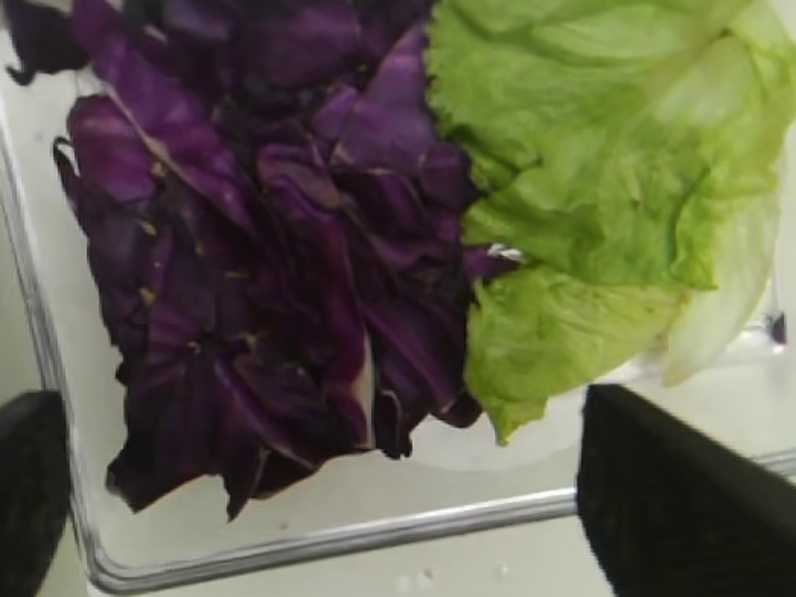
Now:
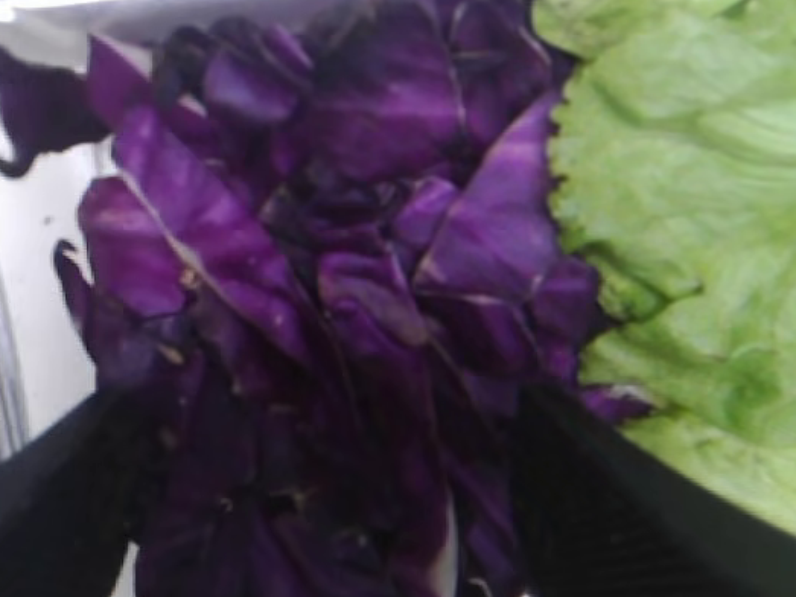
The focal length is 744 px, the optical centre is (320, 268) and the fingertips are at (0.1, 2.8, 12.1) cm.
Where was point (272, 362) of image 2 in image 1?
[225, 231]
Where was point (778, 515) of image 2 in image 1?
[613, 336]
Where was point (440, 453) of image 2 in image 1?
[356, 296]
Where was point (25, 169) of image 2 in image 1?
[29, 78]
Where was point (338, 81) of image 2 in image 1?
[264, 7]
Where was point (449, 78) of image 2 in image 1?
[347, 5]
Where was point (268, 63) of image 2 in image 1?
out of view
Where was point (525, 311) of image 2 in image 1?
[415, 184]
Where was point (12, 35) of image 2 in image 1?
out of view
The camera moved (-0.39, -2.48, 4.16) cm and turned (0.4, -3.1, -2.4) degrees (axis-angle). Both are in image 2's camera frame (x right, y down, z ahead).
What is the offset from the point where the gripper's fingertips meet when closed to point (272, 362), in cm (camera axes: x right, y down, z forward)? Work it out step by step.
In image 1: (225, 231)
Lens distortion: small
Corrected for the turn = (225, 231) rotated by (-0.4, 3.1, 2.4) degrees = (267, 233)
Parallax in y = 233 - 362 = -129 px
Pixels from centre = 233 - 268 = -35 px
Depth = (focal length · move down - pixels from centre · move ahead) / parallax = (744 · (-2.48) - (-35) · 4.16) / (-129) = (-1845.12 - (-145.6)) / (-129) = -1699.52 / (-129) = 13.2 cm
Right of the camera = (x - centre x) · depth / focal length = (272 - 320) · 13.2 / 744 = -0.9 cm
Down from the camera = (y - centre y) · depth / focal length = (362 - 268) · 13.2 / 744 = 1.7 cm
From the fingertips = (right, down, depth) - fingertips = (-0.9, 1.7, 13.2) - (0.1, 2.8, 12.1) = (-1.0, -1.1, 1.1) cm
Between the fingers? maybe
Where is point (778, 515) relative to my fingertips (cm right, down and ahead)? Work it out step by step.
In image 1: (613, 336)
Lens distortion: small
Corrected for the turn = (613, 336) rotated by (-0.4, 3.1, 2.4) degrees = (657, 356)
Parallax in y = 356 - 515 = -159 px
Pixels from centre = 356 - 268 = 88 px
Depth = (focal length · move down - pixels from centre · move ahead) / parallax = (744 · (-2.48) - 88 · 4.16) / (-159) = (-1845.12 - 366.08) / (-159) = -2211.2 / (-159) = 13.9 cm
Right of the camera = (x - centre x) · depth / focal length = (778 - 320) · 13.9 / 744 = 8.6 cm
Down from the camera = (y - centre y) · depth / focal length = (515 - 268) · 13.9 / 744 = 4.6 cm
From the fingertips = (right, down, depth) - fingertips = (8.6, 4.6, 13.9) - (0.1, 2.8, 12.1) = (8.5, 1.8, 1.8) cm
Between the fingers? no
